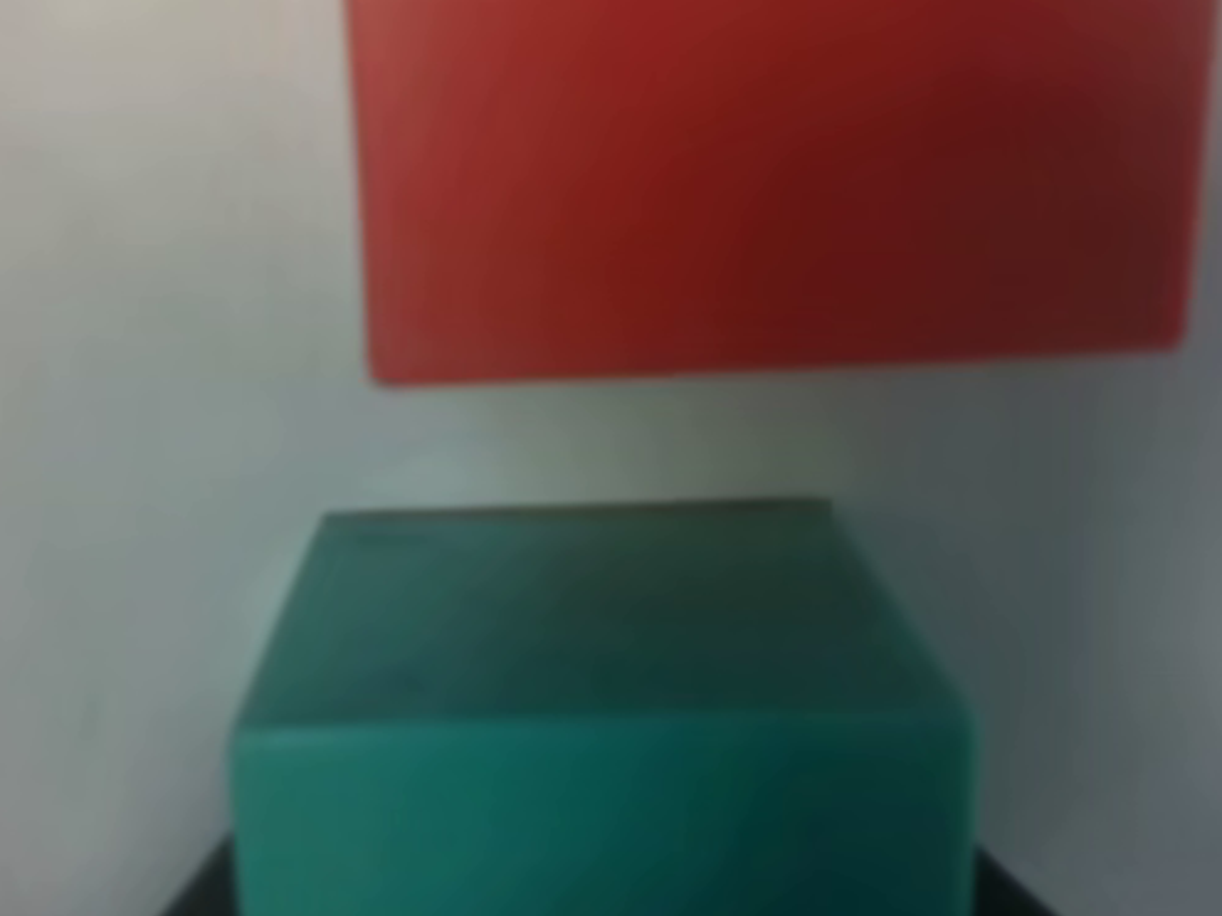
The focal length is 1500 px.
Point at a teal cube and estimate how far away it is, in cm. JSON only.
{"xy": [601, 791], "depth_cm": 8.7}
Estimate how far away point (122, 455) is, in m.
0.110
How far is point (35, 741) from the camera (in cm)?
11.6
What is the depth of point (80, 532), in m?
0.112
